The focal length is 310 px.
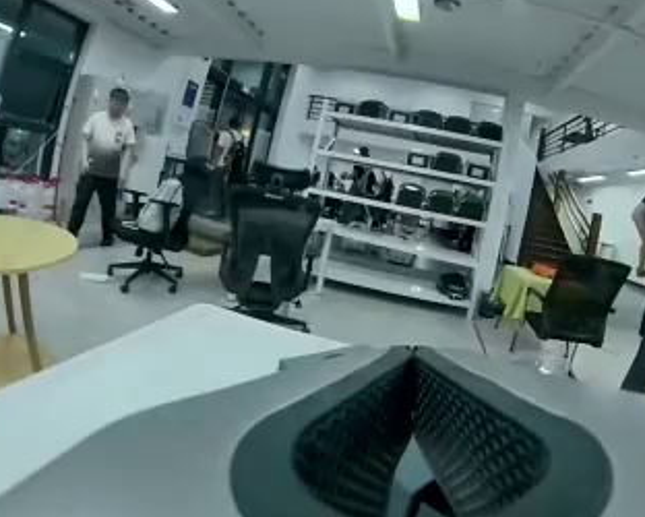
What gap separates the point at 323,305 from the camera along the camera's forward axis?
302.1 centimetres

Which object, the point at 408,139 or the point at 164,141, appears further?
the point at 164,141

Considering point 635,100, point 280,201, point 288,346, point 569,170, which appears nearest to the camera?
point 288,346

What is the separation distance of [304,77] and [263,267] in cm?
407.1

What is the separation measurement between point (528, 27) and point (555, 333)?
2561mm

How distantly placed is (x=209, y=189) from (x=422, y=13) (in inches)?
99.50

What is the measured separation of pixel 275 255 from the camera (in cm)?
188.4

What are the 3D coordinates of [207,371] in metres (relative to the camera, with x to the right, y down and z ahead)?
(-0.185, 0.180, 0.511)

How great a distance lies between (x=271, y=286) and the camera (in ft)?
6.209

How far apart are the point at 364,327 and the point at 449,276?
119.8cm

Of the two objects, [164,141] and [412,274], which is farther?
[164,141]

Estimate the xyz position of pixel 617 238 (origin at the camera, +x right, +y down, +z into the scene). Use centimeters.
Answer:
(501.9, -9.5, 391.8)

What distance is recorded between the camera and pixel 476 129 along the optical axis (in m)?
2.821

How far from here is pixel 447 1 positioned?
1.512 m

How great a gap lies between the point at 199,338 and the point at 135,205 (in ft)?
8.688

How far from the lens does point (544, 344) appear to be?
7.533 ft

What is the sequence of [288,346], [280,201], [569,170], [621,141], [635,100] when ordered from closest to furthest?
1. [288,346]
2. [280,201]
3. [635,100]
4. [621,141]
5. [569,170]

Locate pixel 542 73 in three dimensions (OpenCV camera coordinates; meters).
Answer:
(2.393, -2.028, 2.485)

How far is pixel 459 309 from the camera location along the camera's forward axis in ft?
10.717

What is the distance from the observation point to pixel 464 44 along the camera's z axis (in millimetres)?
2494

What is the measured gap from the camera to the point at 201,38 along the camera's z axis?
3.935 metres

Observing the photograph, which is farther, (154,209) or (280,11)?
(280,11)

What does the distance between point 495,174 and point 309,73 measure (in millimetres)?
3533
